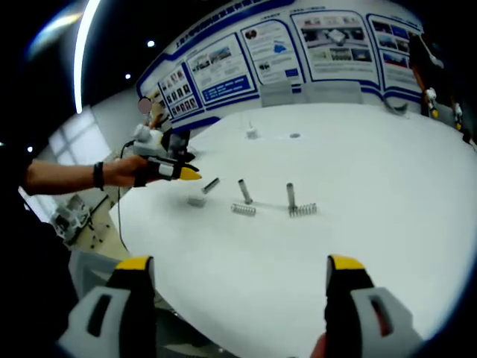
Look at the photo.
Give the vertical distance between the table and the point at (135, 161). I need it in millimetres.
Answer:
170 millimeters.
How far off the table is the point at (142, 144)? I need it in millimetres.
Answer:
192 millimeters.
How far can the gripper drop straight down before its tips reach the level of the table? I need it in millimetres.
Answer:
103 millimeters.
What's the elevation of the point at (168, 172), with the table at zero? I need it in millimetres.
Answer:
120 millimeters.
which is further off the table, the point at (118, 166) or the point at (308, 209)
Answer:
The point at (118, 166).
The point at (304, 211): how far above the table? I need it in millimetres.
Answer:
0 millimeters.
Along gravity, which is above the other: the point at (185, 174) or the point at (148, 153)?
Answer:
The point at (148, 153).
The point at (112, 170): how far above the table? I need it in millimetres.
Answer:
184 millimeters.
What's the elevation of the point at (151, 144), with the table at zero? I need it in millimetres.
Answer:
180 millimeters.
